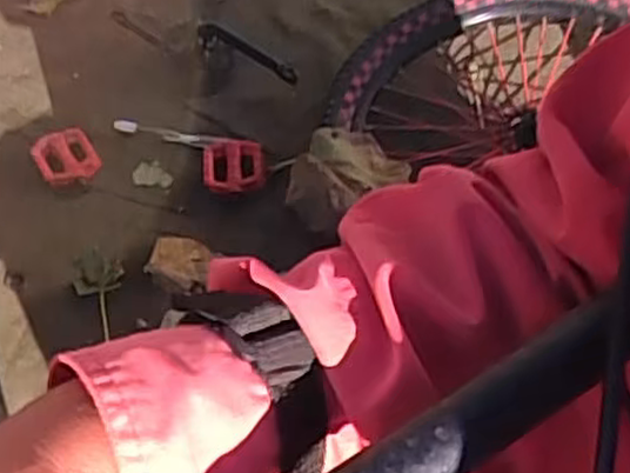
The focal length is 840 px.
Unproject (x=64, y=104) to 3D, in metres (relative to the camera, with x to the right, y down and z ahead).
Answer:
(-0.343, -0.181, 1.130)

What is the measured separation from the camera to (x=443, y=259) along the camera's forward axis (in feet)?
0.933

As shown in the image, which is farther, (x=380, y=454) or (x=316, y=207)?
(x=316, y=207)

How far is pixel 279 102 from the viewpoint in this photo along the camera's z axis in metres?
1.131

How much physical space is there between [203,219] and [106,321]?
17.6 cm

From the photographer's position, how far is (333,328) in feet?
0.876

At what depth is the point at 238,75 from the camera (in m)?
1.087

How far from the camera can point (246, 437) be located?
9.65 inches

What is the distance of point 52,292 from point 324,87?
1.491 ft

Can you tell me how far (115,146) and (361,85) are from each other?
318mm

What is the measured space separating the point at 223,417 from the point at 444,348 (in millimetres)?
81

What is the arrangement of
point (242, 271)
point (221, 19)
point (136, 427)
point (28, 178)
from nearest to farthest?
1. point (136, 427)
2. point (242, 271)
3. point (28, 178)
4. point (221, 19)

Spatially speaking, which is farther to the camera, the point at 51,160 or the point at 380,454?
the point at 51,160

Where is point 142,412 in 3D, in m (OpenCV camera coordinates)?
(-0.048, 0.049, 0.230)

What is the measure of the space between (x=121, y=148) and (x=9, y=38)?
1.012ft

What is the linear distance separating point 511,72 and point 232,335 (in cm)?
94.0

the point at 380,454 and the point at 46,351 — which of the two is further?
the point at 46,351

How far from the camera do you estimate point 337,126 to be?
1022mm

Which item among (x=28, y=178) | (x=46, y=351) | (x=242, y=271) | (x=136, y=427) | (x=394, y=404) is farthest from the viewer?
(x=28, y=178)

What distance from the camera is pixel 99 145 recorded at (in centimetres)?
107.7

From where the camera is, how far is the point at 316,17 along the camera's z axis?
3.794 ft

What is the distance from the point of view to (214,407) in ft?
0.790

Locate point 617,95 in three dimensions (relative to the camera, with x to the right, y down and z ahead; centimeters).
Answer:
(9.9, -4.6, 29.0)
